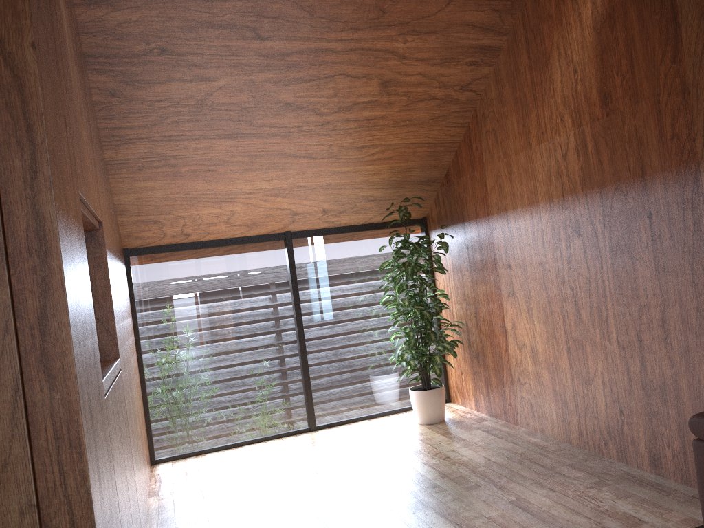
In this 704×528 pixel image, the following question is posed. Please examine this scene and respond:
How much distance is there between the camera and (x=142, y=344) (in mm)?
4387

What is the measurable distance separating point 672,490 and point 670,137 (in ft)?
5.18

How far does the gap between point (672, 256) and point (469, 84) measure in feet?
5.92

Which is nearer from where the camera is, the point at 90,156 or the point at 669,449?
the point at 90,156

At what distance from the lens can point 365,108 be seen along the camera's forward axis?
386 centimetres

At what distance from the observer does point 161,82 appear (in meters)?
3.28

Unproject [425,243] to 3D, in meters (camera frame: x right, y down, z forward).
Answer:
(0.47, -0.18, 4.55)

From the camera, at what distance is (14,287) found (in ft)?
4.81

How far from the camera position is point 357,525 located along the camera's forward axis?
283 cm

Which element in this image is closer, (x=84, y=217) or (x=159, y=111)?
(x=84, y=217)

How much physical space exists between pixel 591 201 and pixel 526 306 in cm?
91

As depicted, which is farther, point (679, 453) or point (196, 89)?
point (196, 89)

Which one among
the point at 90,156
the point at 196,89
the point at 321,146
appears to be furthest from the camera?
the point at 321,146

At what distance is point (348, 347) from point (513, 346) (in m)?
1.39

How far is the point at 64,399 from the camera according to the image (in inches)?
58.5

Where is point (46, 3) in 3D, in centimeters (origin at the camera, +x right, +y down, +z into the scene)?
(-94, -79, 182)

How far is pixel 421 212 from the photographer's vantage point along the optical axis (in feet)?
16.5

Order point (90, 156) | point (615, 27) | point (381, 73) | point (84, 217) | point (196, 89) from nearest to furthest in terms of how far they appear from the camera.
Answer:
point (84, 217) → point (90, 156) → point (615, 27) → point (196, 89) → point (381, 73)

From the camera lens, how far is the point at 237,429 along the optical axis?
456 cm

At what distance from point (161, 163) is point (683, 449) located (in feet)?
10.6

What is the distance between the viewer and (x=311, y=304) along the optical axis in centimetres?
479

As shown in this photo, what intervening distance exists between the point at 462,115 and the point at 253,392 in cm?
253

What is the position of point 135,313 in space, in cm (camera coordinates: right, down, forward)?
(-161, 33, 435)
